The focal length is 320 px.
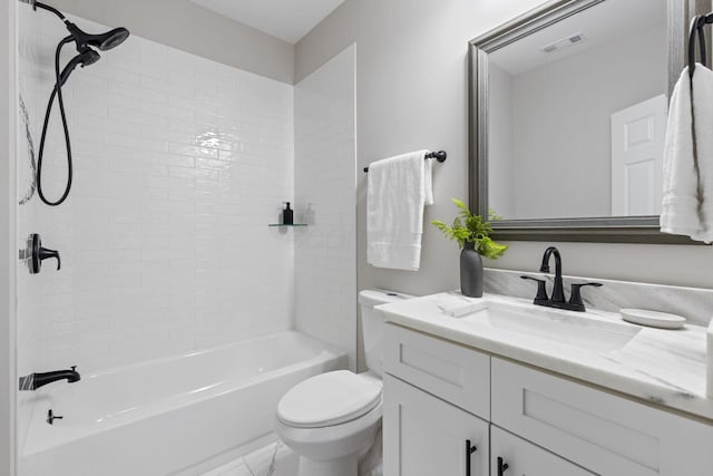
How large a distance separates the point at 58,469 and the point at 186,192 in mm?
1451

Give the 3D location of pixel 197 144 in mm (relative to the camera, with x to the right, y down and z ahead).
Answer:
(-1046, -617, 2105)

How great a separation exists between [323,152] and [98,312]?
165 centimetres

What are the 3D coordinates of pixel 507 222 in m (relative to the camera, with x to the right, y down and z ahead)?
(0.59, -0.06, 1.26)

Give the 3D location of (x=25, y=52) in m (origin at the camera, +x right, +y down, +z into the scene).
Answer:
(-1.16, -0.64, 1.11)

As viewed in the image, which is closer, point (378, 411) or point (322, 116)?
point (378, 411)

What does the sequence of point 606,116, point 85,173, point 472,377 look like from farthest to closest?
point 85,173
point 606,116
point 472,377

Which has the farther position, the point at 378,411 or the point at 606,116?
the point at 378,411

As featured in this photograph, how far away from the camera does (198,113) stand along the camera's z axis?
211 cm

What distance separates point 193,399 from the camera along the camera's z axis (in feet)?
4.99

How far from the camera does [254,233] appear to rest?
2365 mm

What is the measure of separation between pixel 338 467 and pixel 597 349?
1113 millimetres

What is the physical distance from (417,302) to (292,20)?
2.19 meters

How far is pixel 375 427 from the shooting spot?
1382 millimetres

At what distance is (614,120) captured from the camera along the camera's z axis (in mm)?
1003

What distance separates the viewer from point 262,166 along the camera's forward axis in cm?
240

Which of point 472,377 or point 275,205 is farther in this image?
point 275,205

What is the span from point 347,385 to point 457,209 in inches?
37.8

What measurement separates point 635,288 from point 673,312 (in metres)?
0.10

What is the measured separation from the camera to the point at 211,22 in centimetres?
216

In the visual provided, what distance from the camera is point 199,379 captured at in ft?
6.78

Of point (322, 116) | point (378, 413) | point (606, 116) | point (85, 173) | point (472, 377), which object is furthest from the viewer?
point (322, 116)

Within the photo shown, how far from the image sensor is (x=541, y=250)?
117cm
